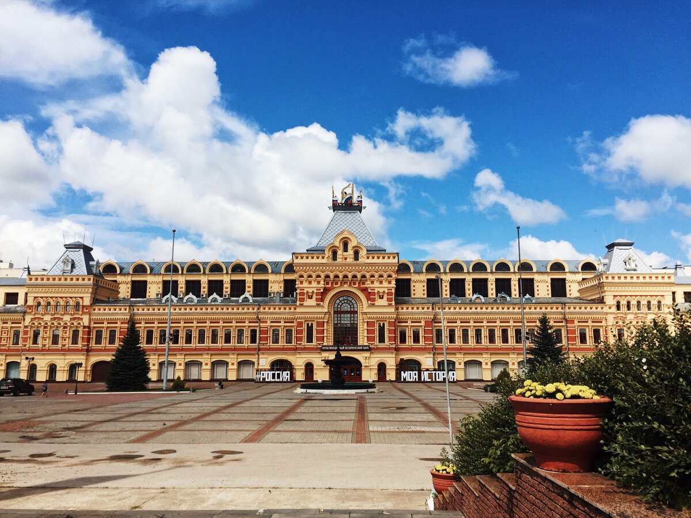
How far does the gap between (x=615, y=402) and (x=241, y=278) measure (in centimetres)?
6436

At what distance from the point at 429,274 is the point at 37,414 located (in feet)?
158

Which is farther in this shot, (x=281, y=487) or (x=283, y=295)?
(x=283, y=295)

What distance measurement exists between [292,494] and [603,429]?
800cm

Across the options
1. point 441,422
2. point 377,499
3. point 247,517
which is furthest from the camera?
point 441,422

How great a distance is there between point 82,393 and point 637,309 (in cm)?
5758

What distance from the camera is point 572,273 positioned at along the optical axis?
65.9 meters

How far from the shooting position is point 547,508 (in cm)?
570

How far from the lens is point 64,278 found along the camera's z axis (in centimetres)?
5941

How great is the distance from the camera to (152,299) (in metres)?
65.8

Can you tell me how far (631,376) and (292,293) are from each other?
6315cm

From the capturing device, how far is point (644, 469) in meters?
4.94

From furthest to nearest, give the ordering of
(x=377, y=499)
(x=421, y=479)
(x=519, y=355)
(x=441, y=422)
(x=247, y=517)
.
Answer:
(x=519, y=355), (x=441, y=422), (x=421, y=479), (x=377, y=499), (x=247, y=517)

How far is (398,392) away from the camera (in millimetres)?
42156

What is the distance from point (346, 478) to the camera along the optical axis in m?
13.3

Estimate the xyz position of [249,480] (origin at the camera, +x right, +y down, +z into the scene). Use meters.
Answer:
(-2.46, 5.67, 13.05)

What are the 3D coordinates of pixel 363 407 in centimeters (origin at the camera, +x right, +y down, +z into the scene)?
(108, 913, 3123)

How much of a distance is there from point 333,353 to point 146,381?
2002cm

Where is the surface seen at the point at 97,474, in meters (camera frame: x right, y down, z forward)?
(-6.70, 5.83, 13.76)

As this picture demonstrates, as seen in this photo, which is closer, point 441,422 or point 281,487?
point 281,487

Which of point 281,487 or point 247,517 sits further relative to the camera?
point 281,487

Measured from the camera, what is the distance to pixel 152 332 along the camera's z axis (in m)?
60.3

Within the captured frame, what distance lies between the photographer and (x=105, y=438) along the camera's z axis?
20016 mm
